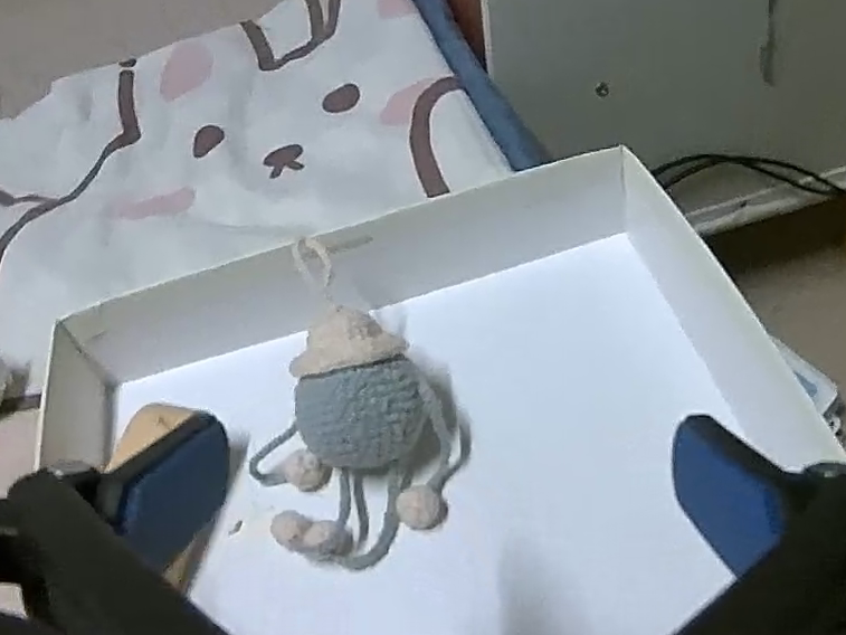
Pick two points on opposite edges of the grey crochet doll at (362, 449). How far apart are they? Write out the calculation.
Real size ≈ 8.7 cm
Edge pixels: (315, 561), (407, 345)
Apparent size = √((407 − 315)² + (561 − 345)²) = 235 px
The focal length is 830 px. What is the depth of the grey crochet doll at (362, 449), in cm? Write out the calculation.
Distance = focal length × real size / apparent size = 830 × 8.7 / 235 = 30.7 cm
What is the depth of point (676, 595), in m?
0.258
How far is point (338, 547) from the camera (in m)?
0.285
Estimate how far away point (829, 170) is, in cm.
57.9
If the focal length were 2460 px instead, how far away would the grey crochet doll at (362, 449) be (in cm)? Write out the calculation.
Distance = focal length × real size / apparent size = 2460 × 8.7 / 235 = 91.1 cm
